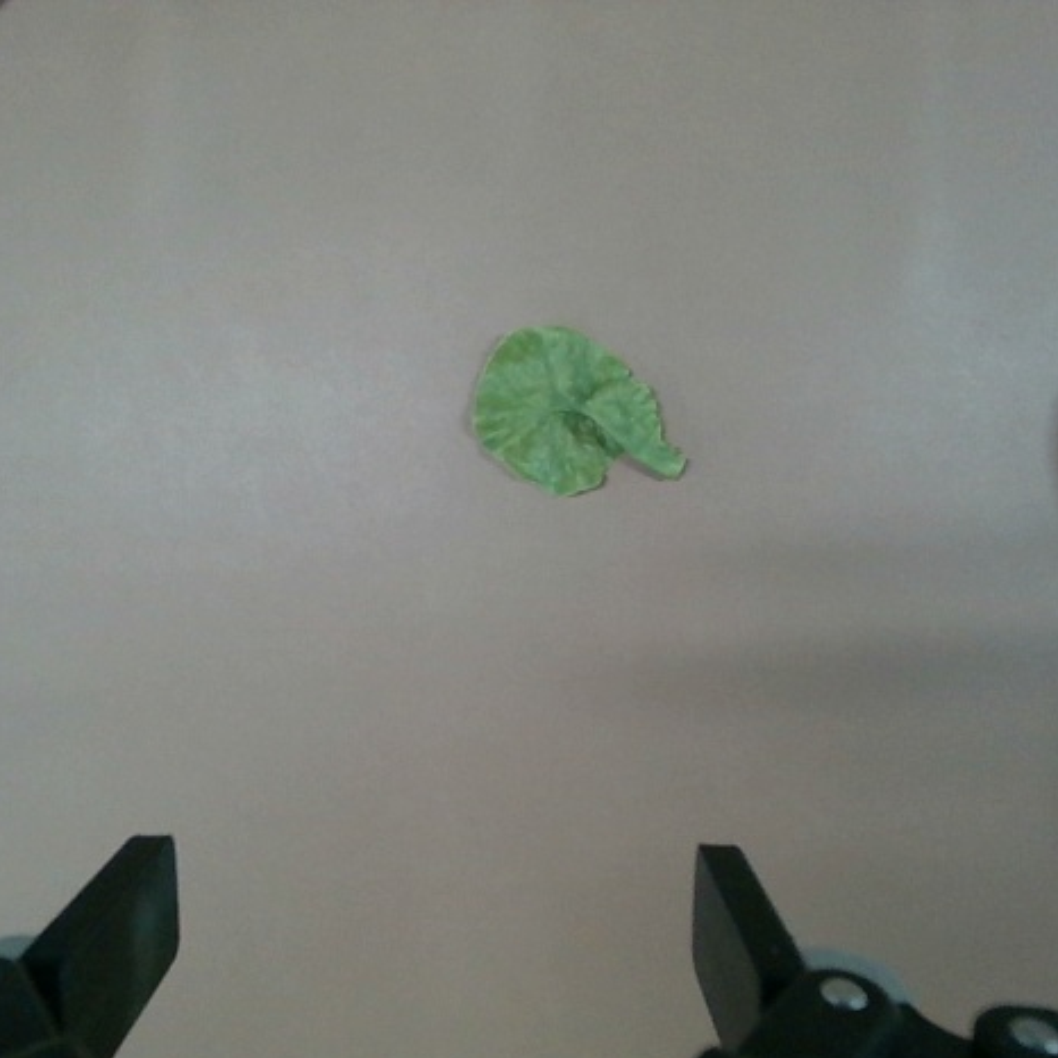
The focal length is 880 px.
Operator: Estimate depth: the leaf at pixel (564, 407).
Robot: It's roughly 58.7 cm from the lens.
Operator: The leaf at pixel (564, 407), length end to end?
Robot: Best guess, 14.3 cm.
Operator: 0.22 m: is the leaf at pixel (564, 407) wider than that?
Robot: No.
